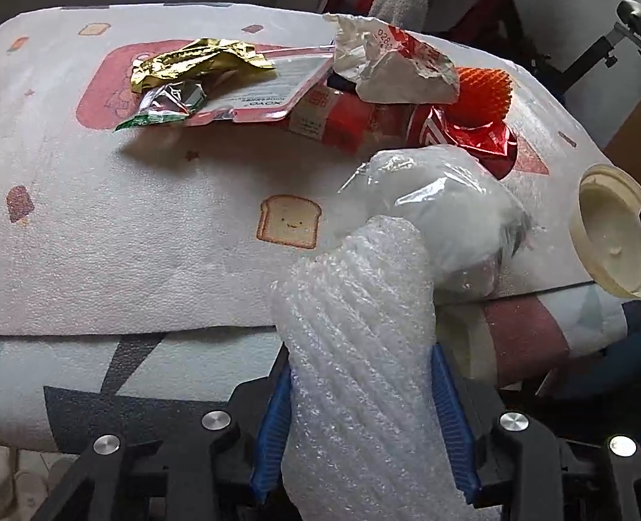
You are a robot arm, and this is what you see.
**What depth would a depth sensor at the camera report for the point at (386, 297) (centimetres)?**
11.9

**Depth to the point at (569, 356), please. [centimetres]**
24.8

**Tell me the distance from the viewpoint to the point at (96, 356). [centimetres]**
17.2

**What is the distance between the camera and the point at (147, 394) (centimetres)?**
16.9

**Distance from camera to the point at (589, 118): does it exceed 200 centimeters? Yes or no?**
no

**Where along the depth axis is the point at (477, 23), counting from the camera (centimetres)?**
101.9

